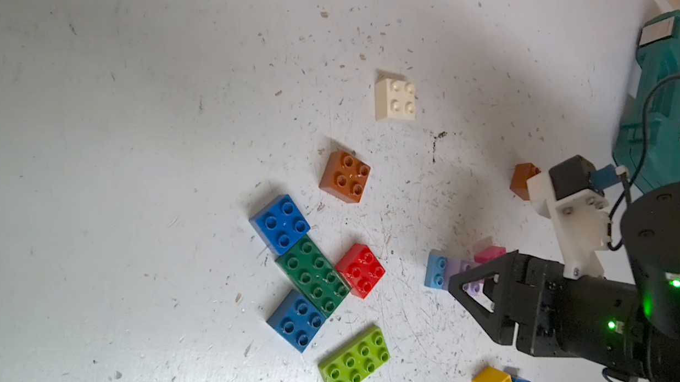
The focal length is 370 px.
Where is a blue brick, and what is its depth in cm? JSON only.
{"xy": [279, 222], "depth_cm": 27.0}
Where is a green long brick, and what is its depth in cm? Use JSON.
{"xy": [363, 355], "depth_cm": 32.0}
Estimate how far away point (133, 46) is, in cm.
23.8
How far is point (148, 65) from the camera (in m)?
0.242
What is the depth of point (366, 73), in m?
0.329
